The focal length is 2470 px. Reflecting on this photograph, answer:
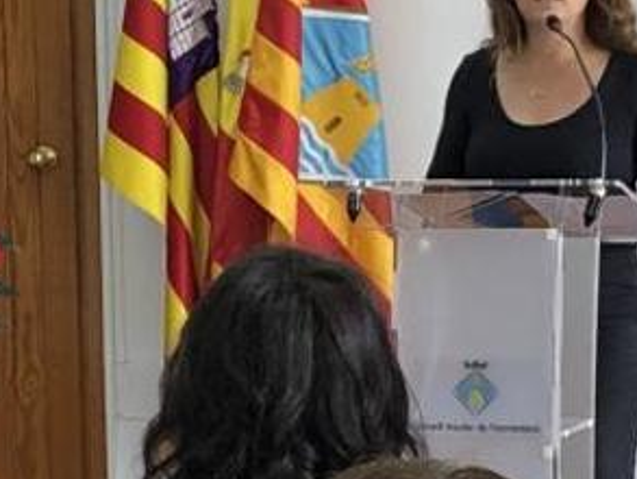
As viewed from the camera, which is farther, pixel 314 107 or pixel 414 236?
pixel 314 107

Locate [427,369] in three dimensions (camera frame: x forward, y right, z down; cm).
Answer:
(380, 17, 20)

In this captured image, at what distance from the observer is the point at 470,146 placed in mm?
4331

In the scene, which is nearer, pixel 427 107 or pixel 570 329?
pixel 570 329

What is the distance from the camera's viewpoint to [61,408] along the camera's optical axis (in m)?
6.34

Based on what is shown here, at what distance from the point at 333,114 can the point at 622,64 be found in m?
1.63

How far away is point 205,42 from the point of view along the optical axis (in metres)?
6.00

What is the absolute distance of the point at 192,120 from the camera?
237 inches

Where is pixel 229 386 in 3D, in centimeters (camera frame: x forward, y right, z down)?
(232, -8, 14)

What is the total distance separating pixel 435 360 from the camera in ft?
12.4

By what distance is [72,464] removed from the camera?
6.34m

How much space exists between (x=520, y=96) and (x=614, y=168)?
0.22 m

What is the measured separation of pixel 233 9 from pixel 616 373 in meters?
2.00

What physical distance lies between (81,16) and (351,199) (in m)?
2.66

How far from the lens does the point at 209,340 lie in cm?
234

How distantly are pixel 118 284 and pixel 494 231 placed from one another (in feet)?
8.71

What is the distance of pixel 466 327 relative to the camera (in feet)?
12.4

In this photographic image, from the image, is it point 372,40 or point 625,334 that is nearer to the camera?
point 625,334

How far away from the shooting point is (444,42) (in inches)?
233

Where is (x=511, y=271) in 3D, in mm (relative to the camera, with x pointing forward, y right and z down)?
(3741, 292, 48)

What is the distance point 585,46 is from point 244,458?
88.1 inches
